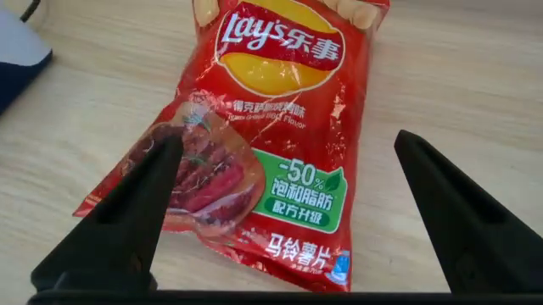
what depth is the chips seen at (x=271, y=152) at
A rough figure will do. about 16 cm
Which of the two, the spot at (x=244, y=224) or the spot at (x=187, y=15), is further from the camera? the spot at (x=187, y=15)
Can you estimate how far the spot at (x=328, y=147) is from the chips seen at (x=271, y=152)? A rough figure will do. about 4 cm
